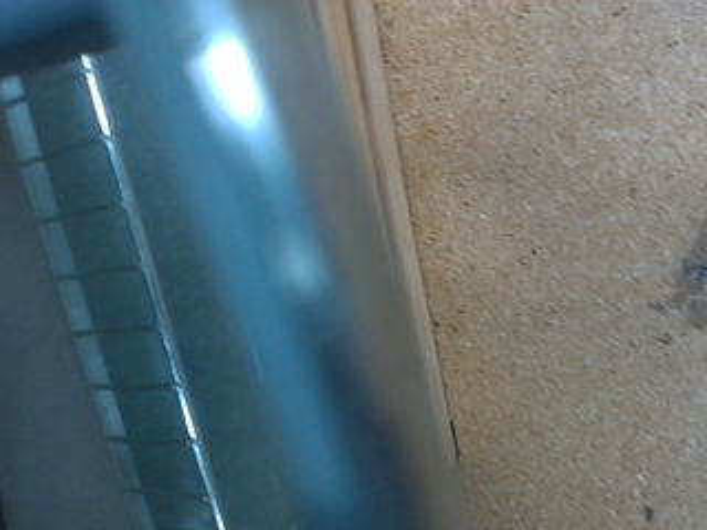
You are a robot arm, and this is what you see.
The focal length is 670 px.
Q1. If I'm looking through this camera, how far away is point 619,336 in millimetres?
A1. 263 mm

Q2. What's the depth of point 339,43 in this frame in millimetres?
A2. 251 mm

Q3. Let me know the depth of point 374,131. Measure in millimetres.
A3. 271 mm

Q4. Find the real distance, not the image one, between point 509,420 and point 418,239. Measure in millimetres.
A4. 89 mm

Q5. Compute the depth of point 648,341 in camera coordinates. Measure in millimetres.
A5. 258 mm

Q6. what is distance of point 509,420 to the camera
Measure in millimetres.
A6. 297 mm

